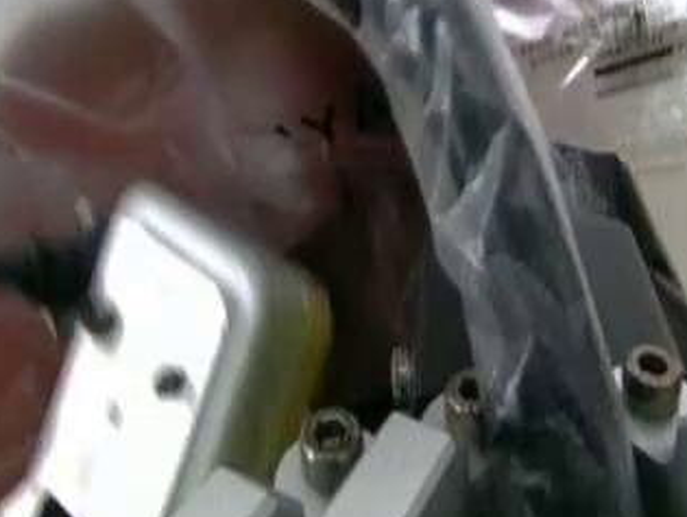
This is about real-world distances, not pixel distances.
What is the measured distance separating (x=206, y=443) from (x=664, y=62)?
11.12 inches

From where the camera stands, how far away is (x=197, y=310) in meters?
0.14

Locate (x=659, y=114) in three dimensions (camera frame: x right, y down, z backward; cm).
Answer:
(15.8, -5.4, -33.7)

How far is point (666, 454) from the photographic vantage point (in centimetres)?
8.6

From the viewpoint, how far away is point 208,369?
0.13 meters

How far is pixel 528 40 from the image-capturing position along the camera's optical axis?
344 mm

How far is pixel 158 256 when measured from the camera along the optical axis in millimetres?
142

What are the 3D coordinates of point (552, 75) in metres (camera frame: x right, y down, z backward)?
(0.106, -0.069, -0.345)

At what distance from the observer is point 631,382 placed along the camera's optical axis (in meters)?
0.09

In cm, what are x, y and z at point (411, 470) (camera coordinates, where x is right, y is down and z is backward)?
(0.8, 1.8, -8.0)

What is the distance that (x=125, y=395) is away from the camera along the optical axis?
0.465 ft

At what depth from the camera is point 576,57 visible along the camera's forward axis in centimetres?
33.9

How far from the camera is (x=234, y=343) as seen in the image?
0.13m
